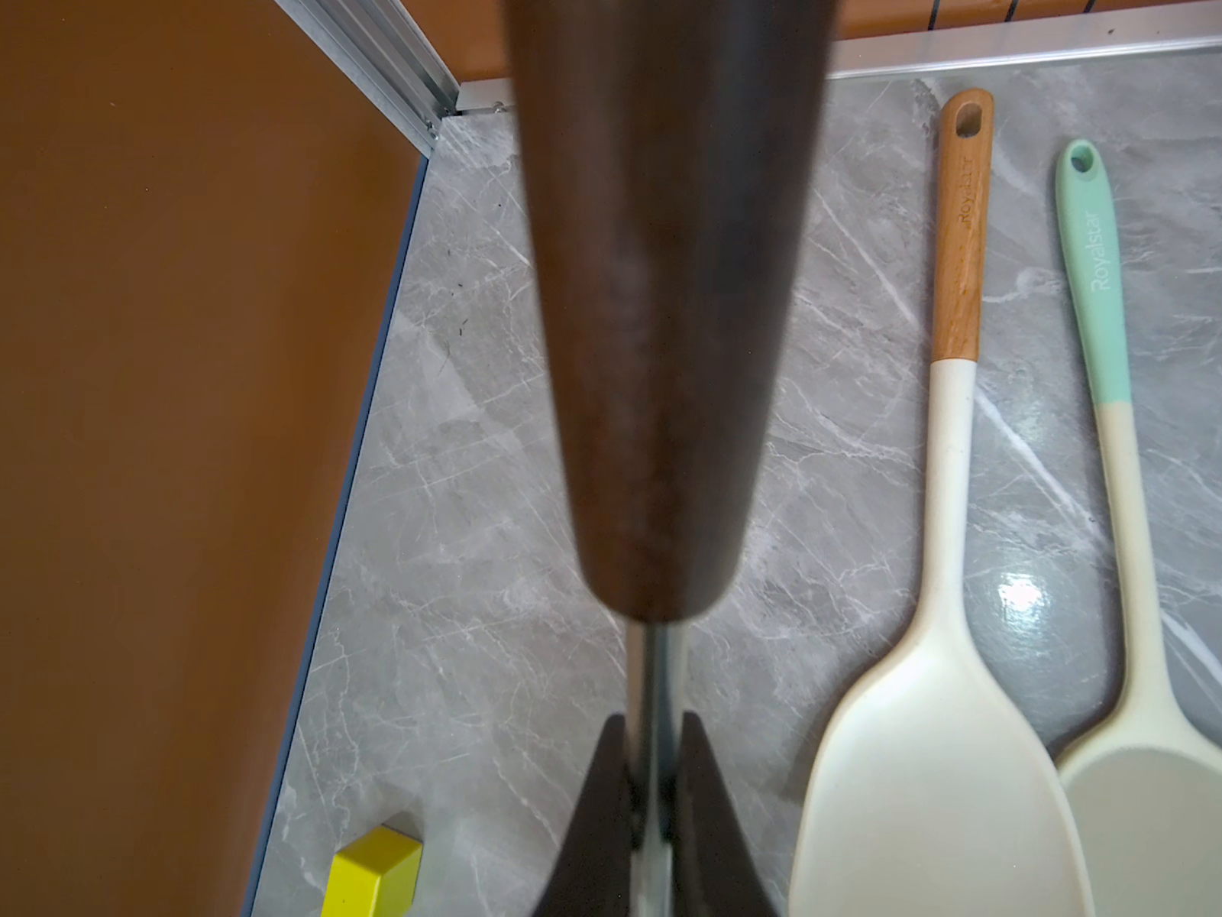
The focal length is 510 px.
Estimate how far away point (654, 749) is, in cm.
7.4
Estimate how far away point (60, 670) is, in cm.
24.1
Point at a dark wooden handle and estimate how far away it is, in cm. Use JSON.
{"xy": [964, 163], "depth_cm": 23.1}
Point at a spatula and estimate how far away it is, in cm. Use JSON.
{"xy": [1198, 845], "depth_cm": 18.4}
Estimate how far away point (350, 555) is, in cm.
31.0
